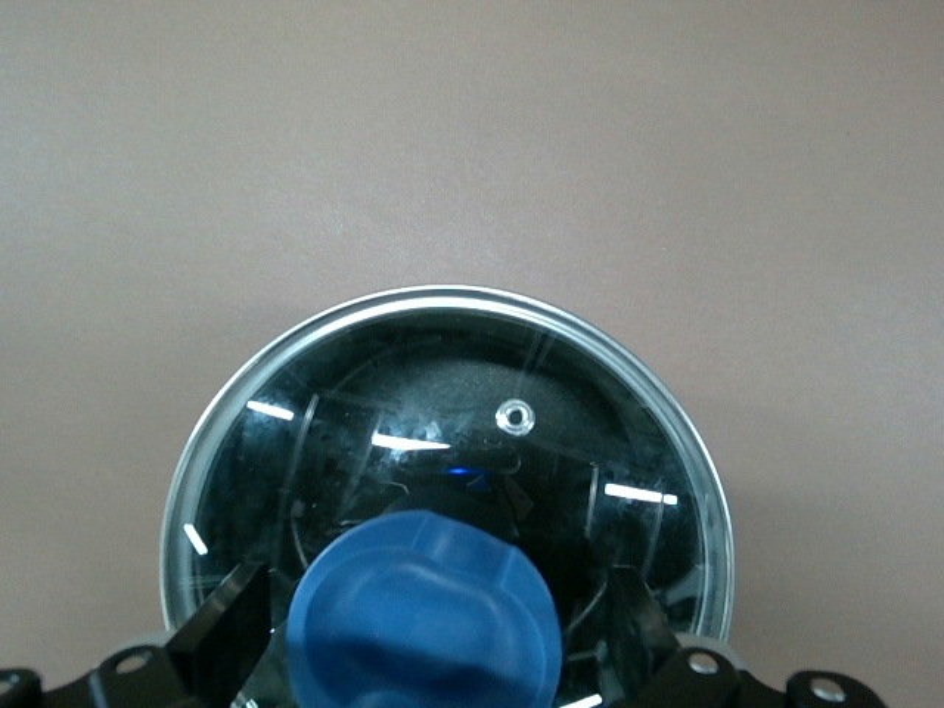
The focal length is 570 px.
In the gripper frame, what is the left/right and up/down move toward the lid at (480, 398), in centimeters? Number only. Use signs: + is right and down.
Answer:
(+1.1, -4.5)
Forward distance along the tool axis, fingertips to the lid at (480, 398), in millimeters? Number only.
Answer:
45
